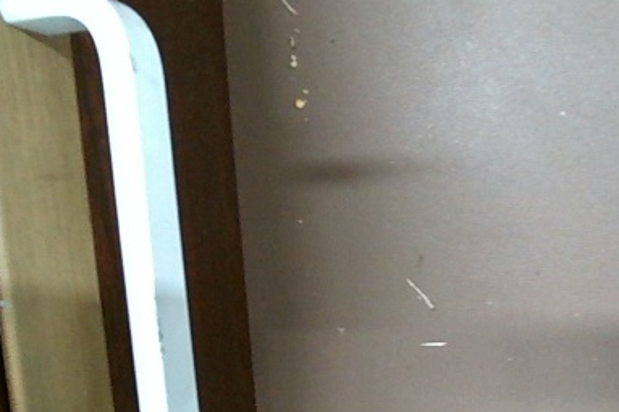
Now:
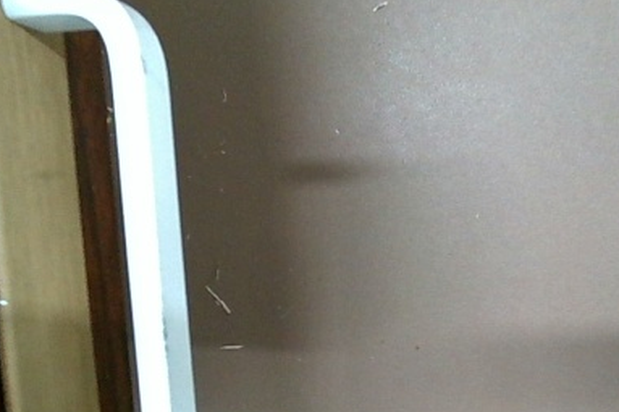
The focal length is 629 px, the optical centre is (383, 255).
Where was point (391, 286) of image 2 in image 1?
out of view
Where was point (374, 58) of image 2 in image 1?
[611, 30]
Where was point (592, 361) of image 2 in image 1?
out of view
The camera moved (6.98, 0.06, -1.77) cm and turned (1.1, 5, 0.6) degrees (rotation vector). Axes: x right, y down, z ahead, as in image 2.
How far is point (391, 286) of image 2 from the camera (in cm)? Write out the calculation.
In image 1: out of view, so can't triangulate
Estimated depth ≈ 27.6 cm
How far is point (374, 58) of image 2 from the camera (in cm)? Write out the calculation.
In image 1: (611, 30)
Lens distortion: small
Without the rotation = (611, 30) rotated by (-1.1, -5, -0.6) degrees = (547, 47)
Shift in x = 547 − 374 = 173 px
Pixels from centre = 547 − 383 = 164 px
Depth = (focal length × move right − pixels from centre × move ahead) ÷ shift = (629 × 6.98 − 164 × (-1.77)) ÷ 173 = (4390.42 − (-290.28)) ÷ 173 = 4680.7 ÷ 173 = 27.1 cm
